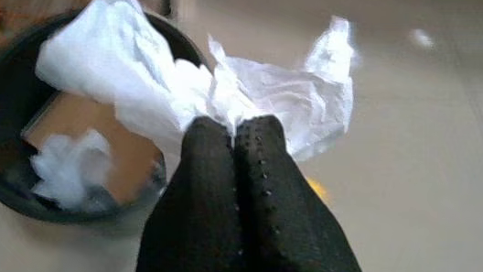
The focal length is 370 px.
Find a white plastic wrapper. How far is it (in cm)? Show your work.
Position in the image: (109, 58)
Endpoints: (37, 60), (352, 97)
Apparent size = √((352 − 37)² + (97 − 60)²) = 317 px
True size ≈ 9.3 cm
Depth = focal length × true size ÷ apparent size = 370 × 9.3 ÷ 317 = 10.9 cm
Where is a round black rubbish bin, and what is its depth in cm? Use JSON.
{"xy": [7, 97], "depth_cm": 40.9}
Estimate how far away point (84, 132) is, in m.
0.454
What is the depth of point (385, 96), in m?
0.645
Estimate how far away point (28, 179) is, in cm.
42.0
